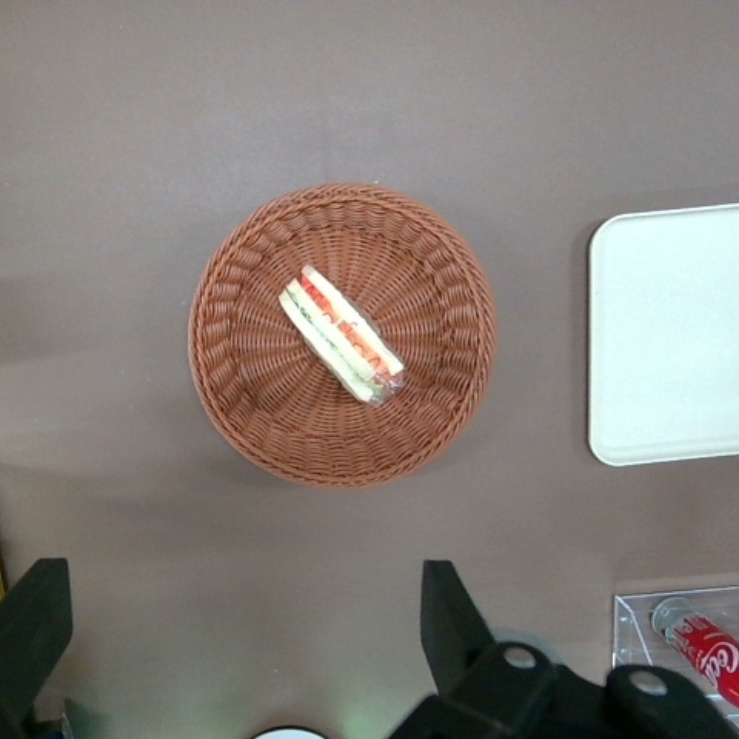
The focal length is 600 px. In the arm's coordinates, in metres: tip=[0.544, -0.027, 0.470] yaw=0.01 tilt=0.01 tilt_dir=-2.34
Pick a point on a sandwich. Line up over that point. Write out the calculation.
Sandwich: at (342, 334)
Spot straight below the gripper: (284, 351)
Error right in the image ~ 0.053 m
Error up in the image ~ 0.024 m
Image right, in the arm's axes = (cos(yaw), sin(yaw)) = (cos(0.01), sin(0.01)) = (1.000, 0.010)
Image up, in the arm's axes = (-sin(yaw), cos(yaw)) = (-0.010, 1.000)
Move = error right * image right + error up * image up = 0.053 * (1.000, 0.010) + 0.024 * (-0.010, 1.000) = (0.053, 0.025) m
Target = tip + move = (0.544, -0.027) + (0.053, 0.025) = (0.597, -0.002) m
Length of the move = sqrt(0.053**2 + 0.025**2) = 0.059 m
Lined up before moving (within 0.02 m)? 0.059 >= 0.02, so no
